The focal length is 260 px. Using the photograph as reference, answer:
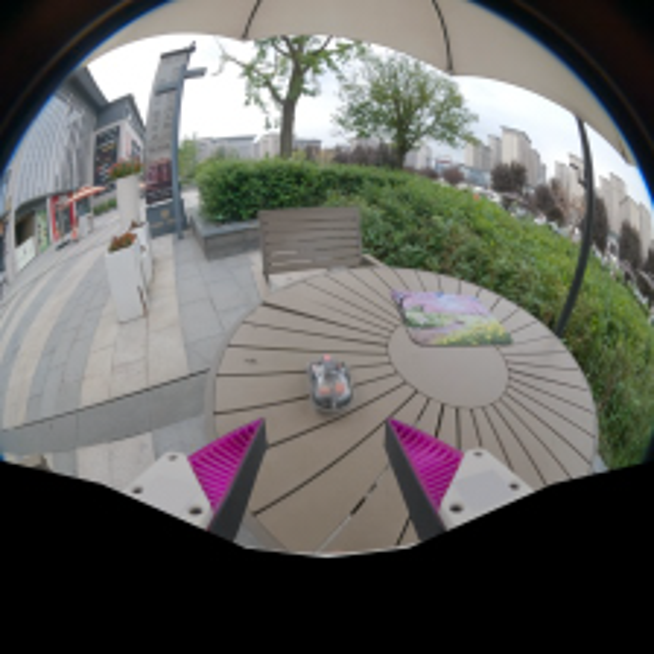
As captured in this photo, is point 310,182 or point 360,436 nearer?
point 360,436

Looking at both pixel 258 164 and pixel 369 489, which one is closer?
pixel 369 489

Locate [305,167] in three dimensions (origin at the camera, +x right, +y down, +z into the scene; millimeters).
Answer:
(-324, -2301, 3196)

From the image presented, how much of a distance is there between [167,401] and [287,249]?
3.575 ft

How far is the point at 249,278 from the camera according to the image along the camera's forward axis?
8.331ft

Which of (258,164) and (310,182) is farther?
(310,182)

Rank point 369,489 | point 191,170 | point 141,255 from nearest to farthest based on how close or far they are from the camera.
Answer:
1. point 369,489
2. point 141,255
3. point 191,170

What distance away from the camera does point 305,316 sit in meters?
0.522

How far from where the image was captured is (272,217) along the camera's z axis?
106.1 centimetres

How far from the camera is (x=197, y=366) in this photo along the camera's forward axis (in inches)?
58.30

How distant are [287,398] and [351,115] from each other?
21.393 feet

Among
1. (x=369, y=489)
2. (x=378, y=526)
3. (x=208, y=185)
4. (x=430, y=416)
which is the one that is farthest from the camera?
(x=208, y=185)

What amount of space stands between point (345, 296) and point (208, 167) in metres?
3.473

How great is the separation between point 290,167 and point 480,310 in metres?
3.470

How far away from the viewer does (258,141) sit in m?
4.189

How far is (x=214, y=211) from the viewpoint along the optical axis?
3.043 metres

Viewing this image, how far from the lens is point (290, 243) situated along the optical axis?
1.115 metres

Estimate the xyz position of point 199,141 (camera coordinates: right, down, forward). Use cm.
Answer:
(-262.4, -380.1, 367.8)

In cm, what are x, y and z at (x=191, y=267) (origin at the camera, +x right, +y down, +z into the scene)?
(-171.0, -74.1, 282.8)

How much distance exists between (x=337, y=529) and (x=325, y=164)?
13.891 feet

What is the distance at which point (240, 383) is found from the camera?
362mm

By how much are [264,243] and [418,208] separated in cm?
240.9

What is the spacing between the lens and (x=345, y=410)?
0.334 m
